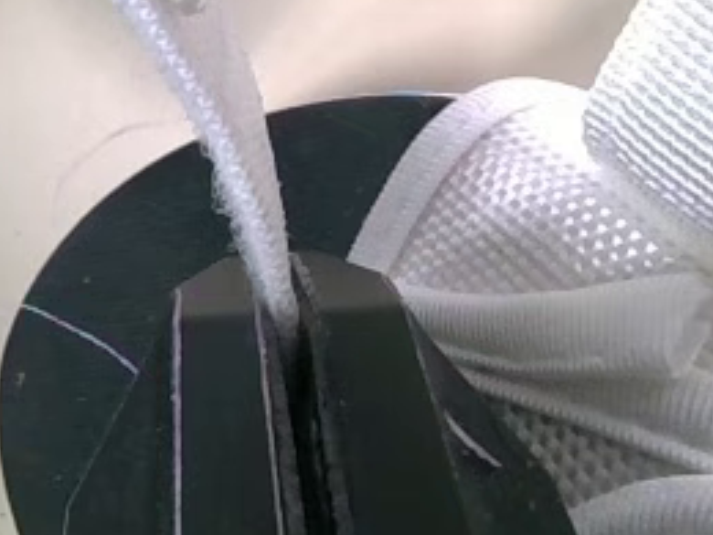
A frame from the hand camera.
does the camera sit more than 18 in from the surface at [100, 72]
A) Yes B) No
B
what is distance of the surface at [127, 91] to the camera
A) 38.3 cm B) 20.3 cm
B
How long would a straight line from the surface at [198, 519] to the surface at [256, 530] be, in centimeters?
0.4 cm
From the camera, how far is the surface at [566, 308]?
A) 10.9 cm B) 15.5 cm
A
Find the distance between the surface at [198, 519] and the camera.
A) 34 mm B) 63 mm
B
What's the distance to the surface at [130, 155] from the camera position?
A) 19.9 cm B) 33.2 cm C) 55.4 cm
A
